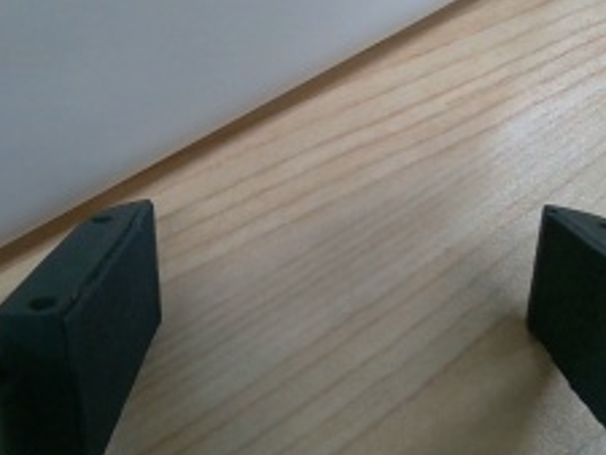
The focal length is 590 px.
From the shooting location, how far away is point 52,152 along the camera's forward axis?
9.8cm

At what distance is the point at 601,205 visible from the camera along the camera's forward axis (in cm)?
11.9

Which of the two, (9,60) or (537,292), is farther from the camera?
(537,292)

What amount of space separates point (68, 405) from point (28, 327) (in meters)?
0.01

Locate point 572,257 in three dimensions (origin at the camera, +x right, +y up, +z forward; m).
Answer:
(0.037, -0.004, 0.082)

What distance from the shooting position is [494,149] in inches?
4.94

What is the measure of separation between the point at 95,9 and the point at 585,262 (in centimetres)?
7.6

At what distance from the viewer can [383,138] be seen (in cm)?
12.7

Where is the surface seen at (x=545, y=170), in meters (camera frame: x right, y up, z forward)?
(0.051, 0.012, 0.123)

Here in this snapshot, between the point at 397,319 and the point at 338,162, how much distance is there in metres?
0.04

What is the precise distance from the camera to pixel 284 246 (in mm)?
114

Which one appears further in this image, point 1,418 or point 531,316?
point 531,316

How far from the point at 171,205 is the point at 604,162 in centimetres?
9.1

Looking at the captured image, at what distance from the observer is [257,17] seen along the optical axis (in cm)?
10.1

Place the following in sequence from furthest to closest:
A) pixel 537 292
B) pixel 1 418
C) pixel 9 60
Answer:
pixel 537 292 > pixel 9 60 > pixel 1 418

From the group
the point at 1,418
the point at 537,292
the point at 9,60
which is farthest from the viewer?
the point at 537,292

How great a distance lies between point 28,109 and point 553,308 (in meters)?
0.08

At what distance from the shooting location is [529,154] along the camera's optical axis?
4.93 inches

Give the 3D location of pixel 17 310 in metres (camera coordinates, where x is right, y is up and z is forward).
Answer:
(-0.031, -0.009, 0.062)

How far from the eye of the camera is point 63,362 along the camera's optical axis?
63mm

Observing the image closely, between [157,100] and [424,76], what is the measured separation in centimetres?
6.4

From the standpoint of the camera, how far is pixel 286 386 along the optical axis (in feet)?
0.33

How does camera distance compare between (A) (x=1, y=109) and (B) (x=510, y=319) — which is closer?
(A) (x=1, y=109)
